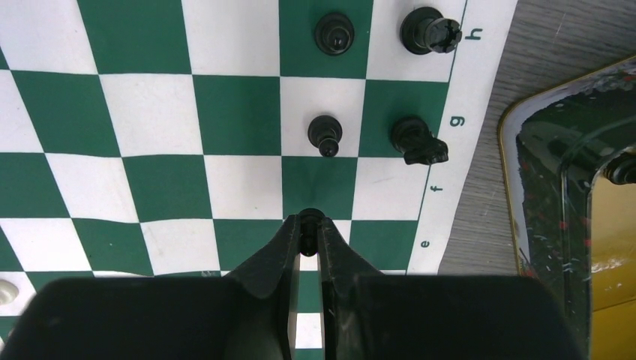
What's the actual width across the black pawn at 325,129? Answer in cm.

1.6

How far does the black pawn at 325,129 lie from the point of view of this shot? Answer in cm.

14.3

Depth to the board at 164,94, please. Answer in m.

0.139

